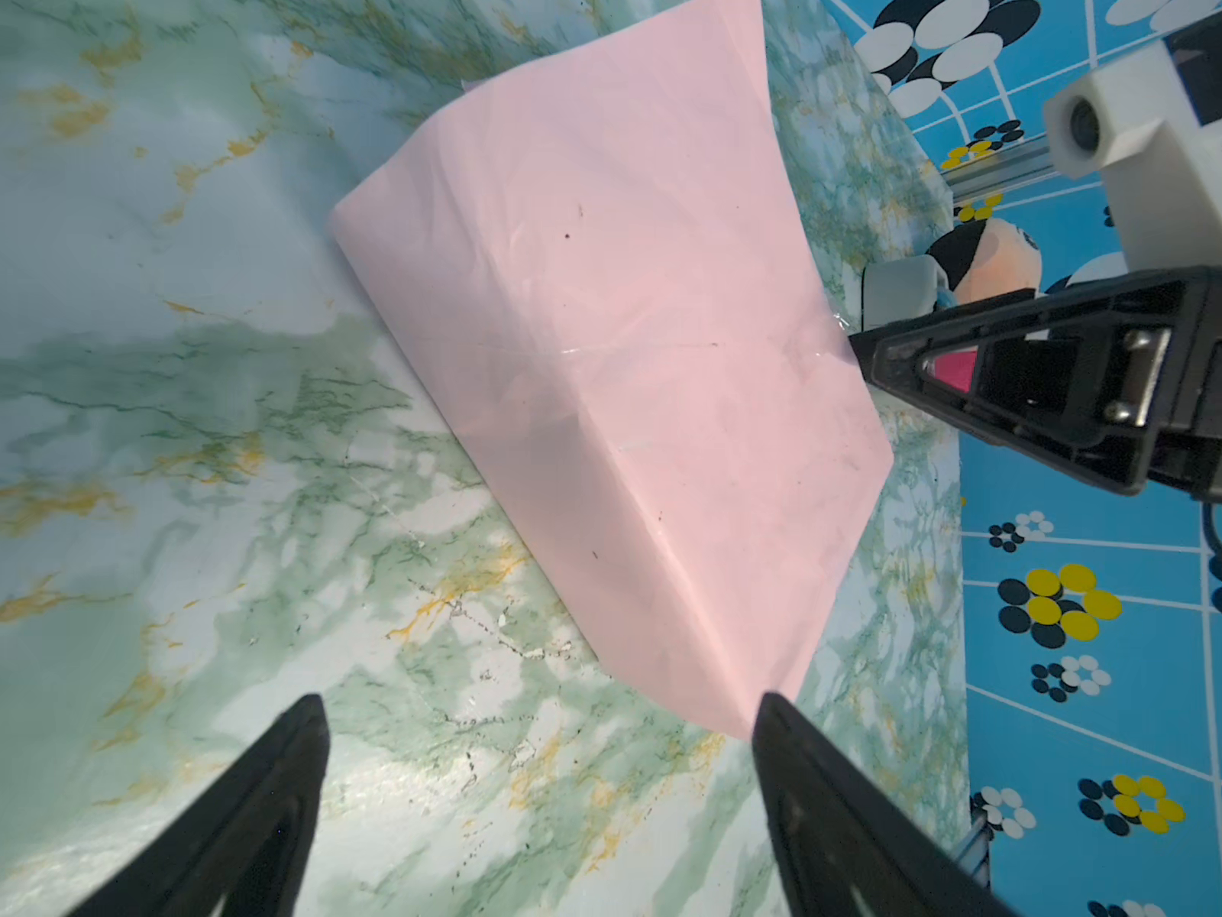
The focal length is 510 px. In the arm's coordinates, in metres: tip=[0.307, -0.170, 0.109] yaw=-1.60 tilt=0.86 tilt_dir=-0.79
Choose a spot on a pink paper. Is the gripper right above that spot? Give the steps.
Pink paper: at (575, 243)
Spot straight below the gripper: (351, 621)
Offset right in the picture ≈ 0.029 m
Offset up in the picture ≈ 0.102 m
Picture right, in the arm's axes = (cos(yaw), sin(yaw)) = (cos(-1.60), sin(-1.60)) = (-0.029, -1.000)
Picture up, in the arm's axes = (-sin(yaw), cos(yaw)) = (1.000, -0.029)
Move = offset right × picture right + offset up × picture up = 0.029 × (-0.029, -1.000) + 0.102 × (1.000, -0.029) = (0.101, -0.032) m
New position = tip + move = (0.307, -0.170) + (0.101, -0.032) = (0.408, -0.202) m
Length of the move = √(0.101² + (-0.032)²) = 0.106 m
Lined up (within 0.02 m)? 0.106 ≥ 0.02, so no
